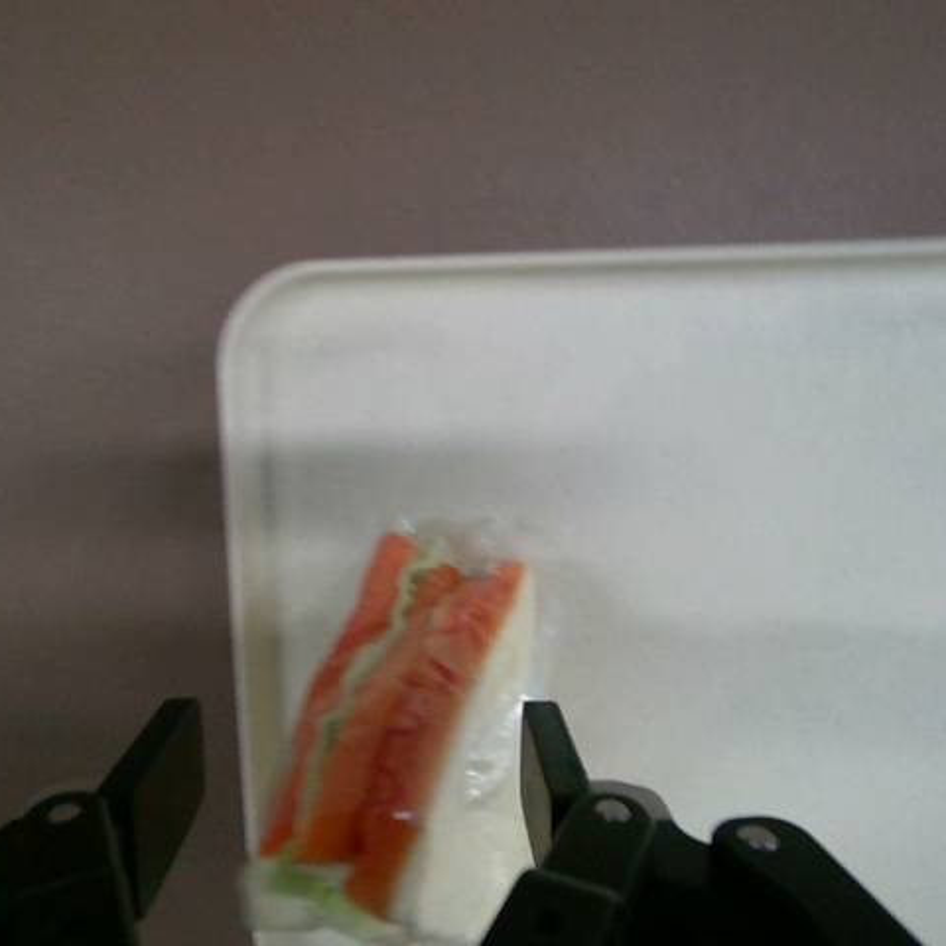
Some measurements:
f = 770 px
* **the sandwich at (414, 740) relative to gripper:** 1.0 centimetres right / 1.2 centimetres down / 1.8 centimetres forward
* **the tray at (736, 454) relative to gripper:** 11.2 centimetres right / 4.8 centimetres up / 8.6 centimetres forward
